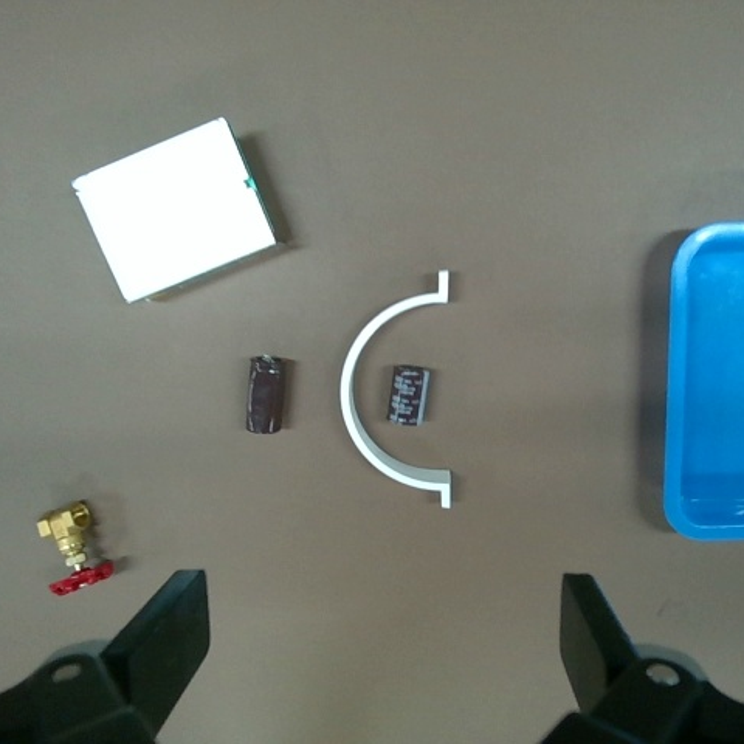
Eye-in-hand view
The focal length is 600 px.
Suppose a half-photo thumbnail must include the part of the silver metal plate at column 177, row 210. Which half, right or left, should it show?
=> Left.
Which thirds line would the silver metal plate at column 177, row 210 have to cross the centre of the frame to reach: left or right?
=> Right.
